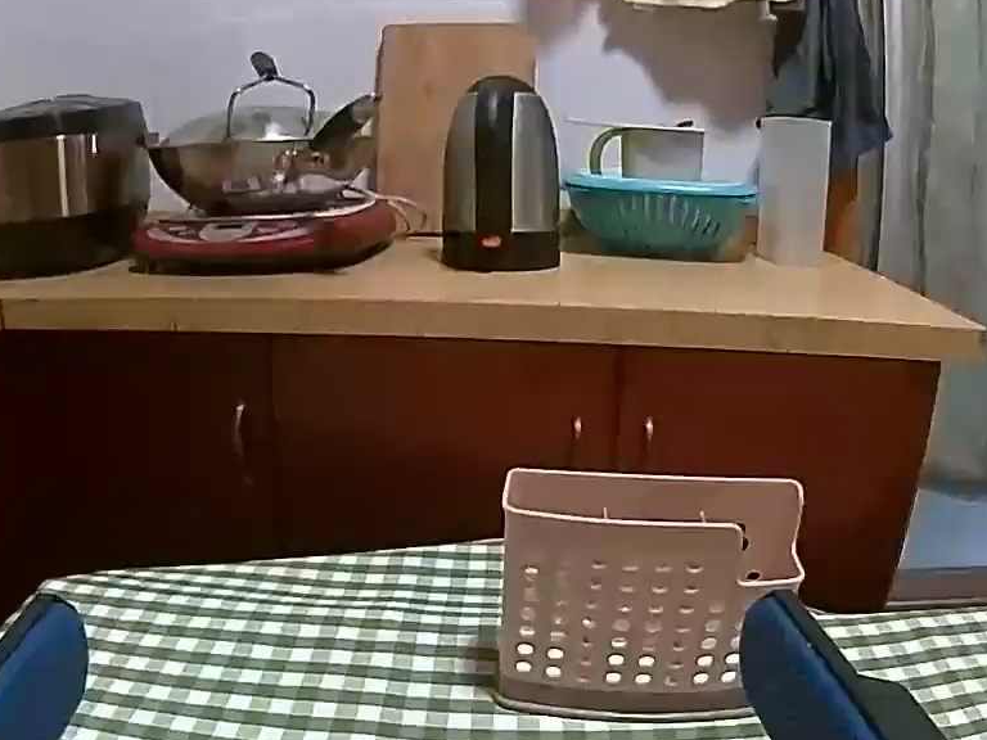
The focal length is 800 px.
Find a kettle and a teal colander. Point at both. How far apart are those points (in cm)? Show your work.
Kettle: pixel (497, 145), depth ~ 87.3 cm
Teal colander: pixel (634, 215), depth ~ 101.6 cm
Gap across the image ~ 20.3 cm
Depth gap = 101.6 - 87.3 = 14.3 cm
Total distance = sqrt(gap across the image**2 + depth gap**2) = sqrt(20.3**2 + 14.3**2) = 24.8 cm
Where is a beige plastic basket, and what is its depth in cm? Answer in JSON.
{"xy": [634, 581], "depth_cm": 43.2}
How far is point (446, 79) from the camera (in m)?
1.225
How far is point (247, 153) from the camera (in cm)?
94.4
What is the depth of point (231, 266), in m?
0.938
